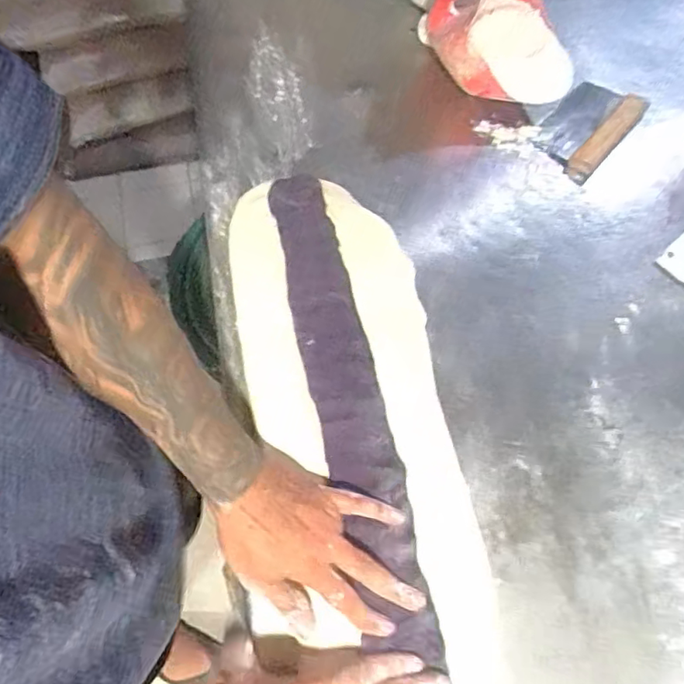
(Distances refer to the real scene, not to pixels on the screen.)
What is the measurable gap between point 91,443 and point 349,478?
0.230m

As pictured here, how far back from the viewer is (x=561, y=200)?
66.3 cm

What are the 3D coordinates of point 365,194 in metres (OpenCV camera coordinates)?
(0.028, -0.177, 0.687)

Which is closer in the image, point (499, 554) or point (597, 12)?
point (499, 554)

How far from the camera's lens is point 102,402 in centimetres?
39.6

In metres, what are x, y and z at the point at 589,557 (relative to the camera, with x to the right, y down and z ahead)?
(0.221, 0.193, 0.512)

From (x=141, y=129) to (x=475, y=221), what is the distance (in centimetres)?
134.1

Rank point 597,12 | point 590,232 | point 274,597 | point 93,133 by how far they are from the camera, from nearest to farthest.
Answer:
point 274,597 < point 590,232 < point 597,12 < point 93,133

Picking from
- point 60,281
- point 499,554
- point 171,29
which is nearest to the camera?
point 60,281

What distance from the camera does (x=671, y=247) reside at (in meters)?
0.642

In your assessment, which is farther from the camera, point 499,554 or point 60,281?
point 499,554

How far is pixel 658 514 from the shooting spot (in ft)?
1.737

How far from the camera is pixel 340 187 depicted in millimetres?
660

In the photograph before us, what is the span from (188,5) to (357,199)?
101.9cm

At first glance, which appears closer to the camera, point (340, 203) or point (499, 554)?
point (499, 554)

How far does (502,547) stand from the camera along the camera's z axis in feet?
1.686

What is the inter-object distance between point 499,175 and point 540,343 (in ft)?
0.699

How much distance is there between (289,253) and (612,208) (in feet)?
1.248

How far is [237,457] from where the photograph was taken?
43.4cm

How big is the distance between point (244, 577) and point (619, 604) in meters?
0.322

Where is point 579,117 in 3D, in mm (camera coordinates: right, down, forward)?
(291, -275, 702)

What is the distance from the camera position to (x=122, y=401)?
0.392 metres

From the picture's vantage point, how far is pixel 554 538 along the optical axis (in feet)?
1.704
